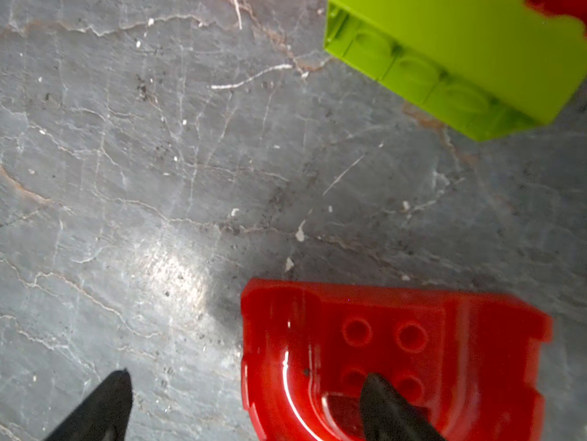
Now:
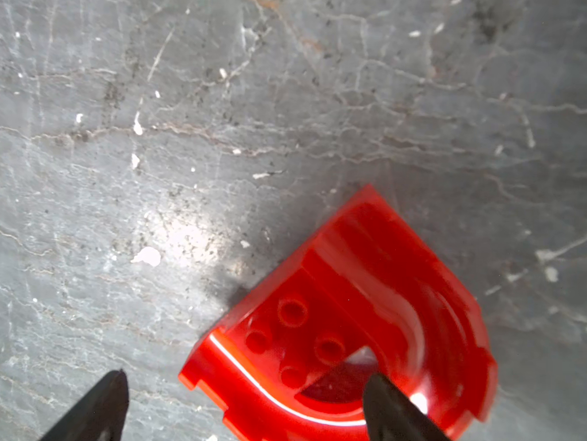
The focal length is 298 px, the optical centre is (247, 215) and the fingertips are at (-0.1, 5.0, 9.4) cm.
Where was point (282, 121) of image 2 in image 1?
[459, 260]
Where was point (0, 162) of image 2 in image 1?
[123, 235]
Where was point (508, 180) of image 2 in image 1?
out of view
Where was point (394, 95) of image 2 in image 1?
[576, 260]
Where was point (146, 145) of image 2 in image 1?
[305, 252]
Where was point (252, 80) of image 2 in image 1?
[436, 217]
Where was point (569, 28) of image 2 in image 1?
out of view
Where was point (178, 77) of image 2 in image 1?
[357, 199]
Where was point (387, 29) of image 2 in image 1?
[577, 204]
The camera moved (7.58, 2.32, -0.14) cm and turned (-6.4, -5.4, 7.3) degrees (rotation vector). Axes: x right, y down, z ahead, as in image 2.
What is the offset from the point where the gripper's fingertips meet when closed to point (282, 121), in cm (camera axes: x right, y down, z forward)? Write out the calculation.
Match in image 1: (459, 260)
Lens distortion: small
With the camera's turn undone = (459, 260) rotated by (6.4, 5.4, -7.3) degrees = (505, 198)
Parallax in x = 505 - 282 = 223 px
Pixels from centre = 505 - 247 = 258 px
Depth = (focal length * move right - pixels from centre * move ahead) / parallax = (298 * 7.58 - 258 * (-0.14)) / 223 = (2258.84 - (-36.12)) / 223 = 2294.96 / 223 = 10.3 cm
Right of the camera: about 1.2 cm
Down from the camera: about -3.0 cm
From the fingertips = (right, down, depth) - fingertips = (1.2, -3.0, 10.3) - (-0.1, 5.0, 9.4) = (1.3, -8.0, 0.9) cm
If I closed now, would that point be between the fingertips? no
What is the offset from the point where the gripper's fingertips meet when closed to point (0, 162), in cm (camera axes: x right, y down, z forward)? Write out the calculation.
Match in image 1: (123, 235)
Lens distortion: small
With the camera's turn undone = (123, 235) rotated by (6.4, 5.4, -7.3) degrees = (156, 215)
Parallax in x = 156 - 0 = 156 px
Pixels from centre = 156 - 247 = -91 px
Depth = (focal length * move right - pixels from centre * move ahead) / parallax = (298 * 7.58 - (-91) * (-0.14)) / 156 = (2258.84 - 12.74) / 156 = 2246.1 / 156 = 14.4 cm
Right of the camera: about -11.9 cm
Down from the camera: about -2.4 cm
From the fingertips = (right, down, depth) - fingertips = (-11.9, -2.4, 14.4) - (-0.1, 5.0, 9.4) = (-11.8, -7.4, 5.0) cm
If I closed now, would that point be between the fingertips? no
